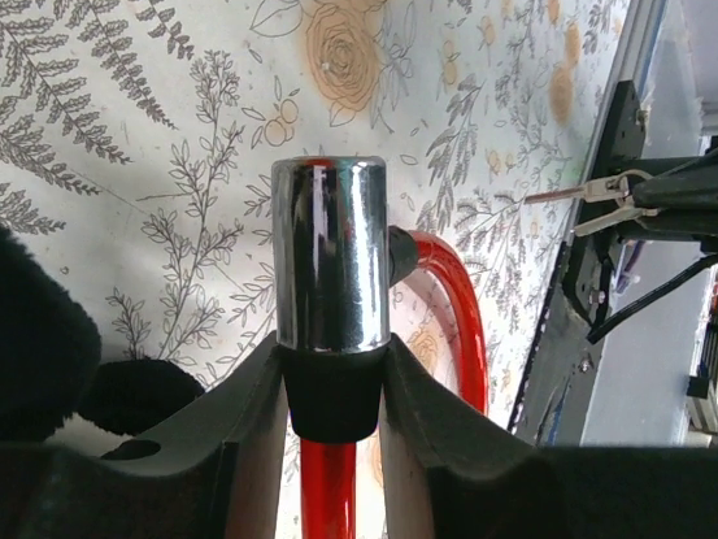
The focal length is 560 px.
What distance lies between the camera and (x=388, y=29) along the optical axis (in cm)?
23.5

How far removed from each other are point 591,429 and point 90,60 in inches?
17.95

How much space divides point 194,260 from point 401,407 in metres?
0.10

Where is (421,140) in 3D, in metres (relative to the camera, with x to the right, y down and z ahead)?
(0.028, -0.059, 0.258)

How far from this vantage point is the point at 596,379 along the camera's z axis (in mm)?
464

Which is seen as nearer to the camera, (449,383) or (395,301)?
(395,301)

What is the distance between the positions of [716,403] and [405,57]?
2.572ft

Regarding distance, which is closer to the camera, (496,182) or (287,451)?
(287,451)

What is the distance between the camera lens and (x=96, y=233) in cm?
14.6

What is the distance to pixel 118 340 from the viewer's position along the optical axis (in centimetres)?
15.2

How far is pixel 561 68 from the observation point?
377 millimetres

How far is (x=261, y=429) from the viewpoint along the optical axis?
0.09m

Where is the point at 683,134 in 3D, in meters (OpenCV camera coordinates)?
(0.382, -0.159, 0.664)

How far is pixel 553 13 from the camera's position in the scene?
1.186 feet

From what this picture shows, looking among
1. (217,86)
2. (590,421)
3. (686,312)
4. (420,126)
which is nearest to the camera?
(217,86)

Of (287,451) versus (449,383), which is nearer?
(287,451)

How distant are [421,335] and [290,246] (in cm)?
16.9

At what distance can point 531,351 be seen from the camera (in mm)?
370

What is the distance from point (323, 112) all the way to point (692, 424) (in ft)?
2.84

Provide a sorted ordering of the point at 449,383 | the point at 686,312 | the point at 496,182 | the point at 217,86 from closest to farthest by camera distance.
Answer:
1. the point at 217,86
2. the point at 449,383
3. the point at 496,182
4. the point at 686,312

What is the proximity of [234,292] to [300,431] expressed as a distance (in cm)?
7.1

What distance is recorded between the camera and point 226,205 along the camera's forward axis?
0.18m

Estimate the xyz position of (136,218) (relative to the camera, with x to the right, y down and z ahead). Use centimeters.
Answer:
(-6.2, -1.4, 15.4)
